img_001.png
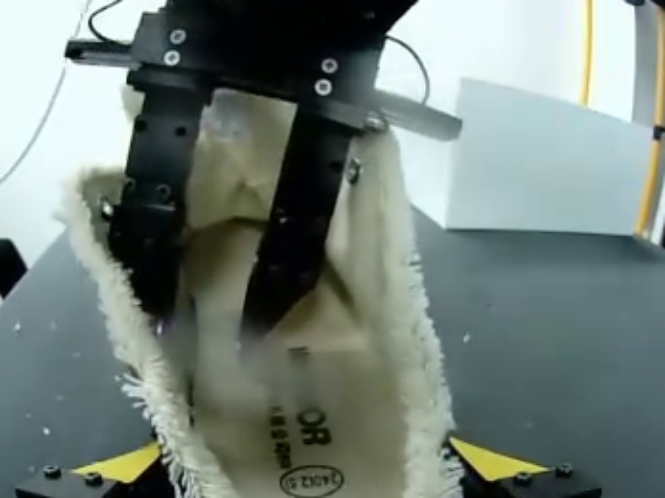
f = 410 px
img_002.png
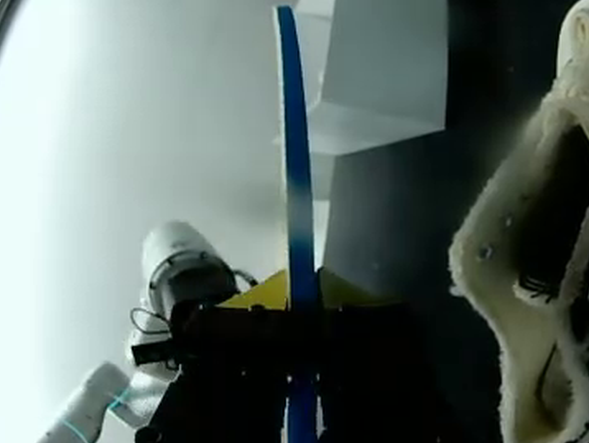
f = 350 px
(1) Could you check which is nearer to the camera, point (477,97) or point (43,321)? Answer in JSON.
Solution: {"value": "point (477,97)"}
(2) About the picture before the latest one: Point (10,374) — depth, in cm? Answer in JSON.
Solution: {"value_cm": 15.0}
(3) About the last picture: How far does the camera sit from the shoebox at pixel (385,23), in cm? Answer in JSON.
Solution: {"value_cm": 30.9}
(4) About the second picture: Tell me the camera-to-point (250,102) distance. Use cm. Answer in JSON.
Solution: {"value_cm": 149.9}
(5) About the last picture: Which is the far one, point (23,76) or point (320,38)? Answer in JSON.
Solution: {"value": "point (23,76)"}
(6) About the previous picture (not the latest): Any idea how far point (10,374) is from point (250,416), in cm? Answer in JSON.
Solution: {"value_cm": 14.0}
